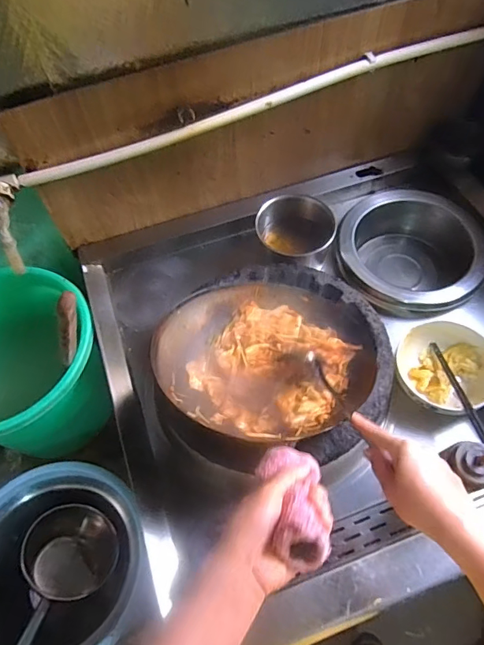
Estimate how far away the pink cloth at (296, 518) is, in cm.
46.6
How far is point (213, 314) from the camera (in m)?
0.716
